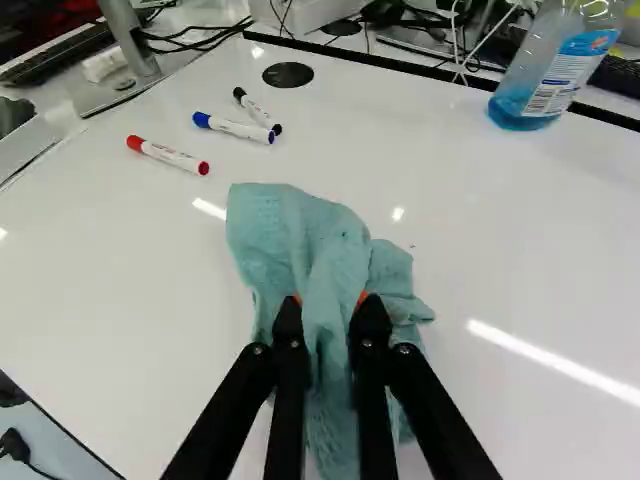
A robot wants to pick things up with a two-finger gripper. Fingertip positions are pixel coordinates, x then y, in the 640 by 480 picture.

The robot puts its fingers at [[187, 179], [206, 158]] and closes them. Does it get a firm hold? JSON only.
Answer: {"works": false, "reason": "off_balance"}

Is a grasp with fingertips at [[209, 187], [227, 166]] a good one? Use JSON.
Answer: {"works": false, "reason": "misses"}

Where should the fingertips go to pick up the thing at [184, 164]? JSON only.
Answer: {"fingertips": [[154, 176], [188, 145]]}

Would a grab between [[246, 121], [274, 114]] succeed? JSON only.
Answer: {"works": true}

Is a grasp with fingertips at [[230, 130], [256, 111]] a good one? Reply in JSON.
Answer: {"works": false, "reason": "too_narrow"}

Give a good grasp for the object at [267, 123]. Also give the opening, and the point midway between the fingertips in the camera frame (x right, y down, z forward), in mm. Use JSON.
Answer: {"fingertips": [[217, 137], [268, 110]], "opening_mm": 88, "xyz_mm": [-119, -176, 334]}

